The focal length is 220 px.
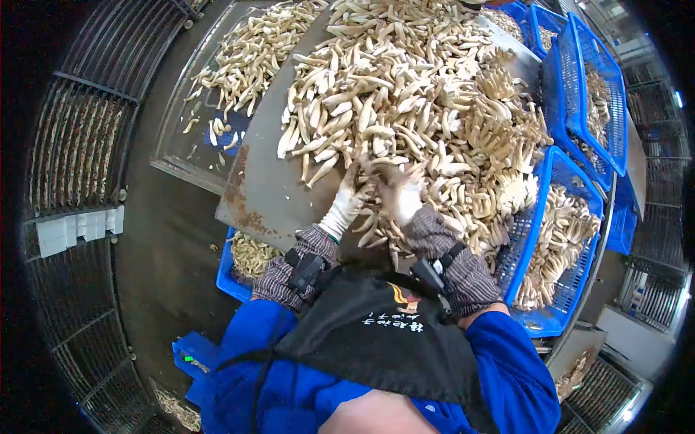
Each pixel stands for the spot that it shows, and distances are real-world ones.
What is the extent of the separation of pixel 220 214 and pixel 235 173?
0.435 ft

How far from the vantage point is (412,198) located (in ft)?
1.461

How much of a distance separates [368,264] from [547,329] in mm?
706

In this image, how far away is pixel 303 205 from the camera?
23.00 inches

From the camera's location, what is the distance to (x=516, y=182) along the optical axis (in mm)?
479

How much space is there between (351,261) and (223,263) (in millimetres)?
916

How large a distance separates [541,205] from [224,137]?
1.129 metres

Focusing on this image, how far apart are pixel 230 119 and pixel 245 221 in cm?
42.9

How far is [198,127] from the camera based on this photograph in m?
0.743

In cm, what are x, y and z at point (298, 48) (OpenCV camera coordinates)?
(-19.9, -54.4, 54.3)

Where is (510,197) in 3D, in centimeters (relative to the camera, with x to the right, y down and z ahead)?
(40.0, -5.2, 48.7)

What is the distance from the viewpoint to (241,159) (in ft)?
1.832

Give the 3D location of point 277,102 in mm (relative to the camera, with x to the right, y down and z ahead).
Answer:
(-237, -330, 547)

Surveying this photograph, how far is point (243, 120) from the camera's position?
68.3cm

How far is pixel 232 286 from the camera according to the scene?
3.829 feet

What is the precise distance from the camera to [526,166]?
1.525ft

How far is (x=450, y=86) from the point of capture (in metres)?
0.491
